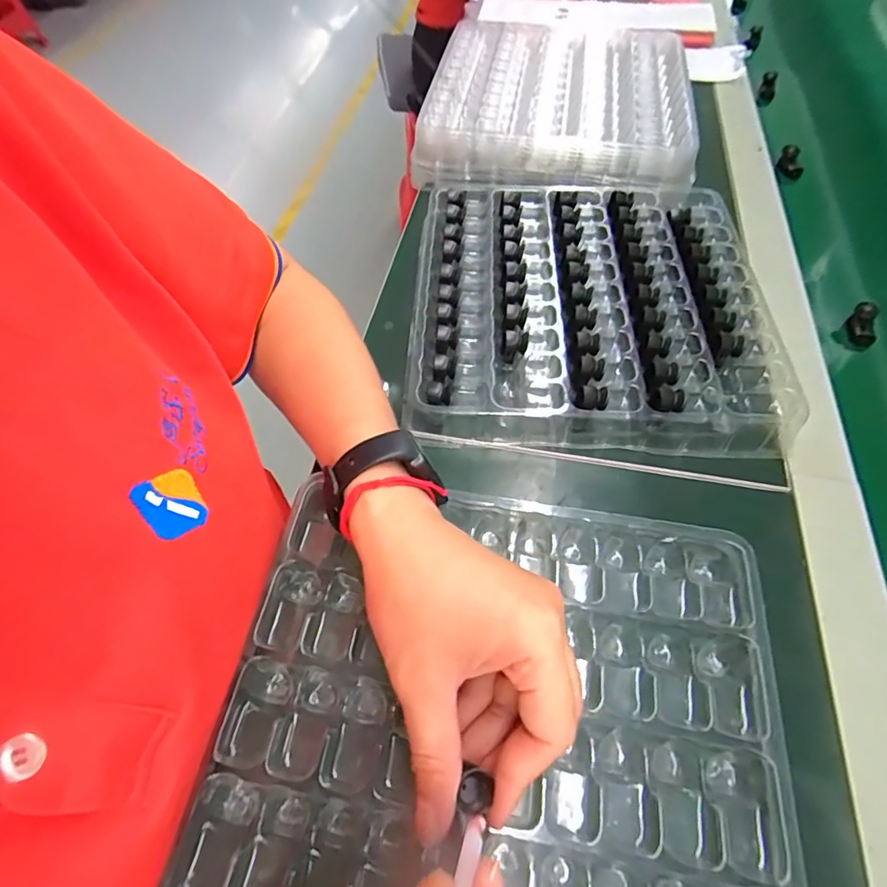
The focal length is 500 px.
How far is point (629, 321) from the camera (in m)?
0.369
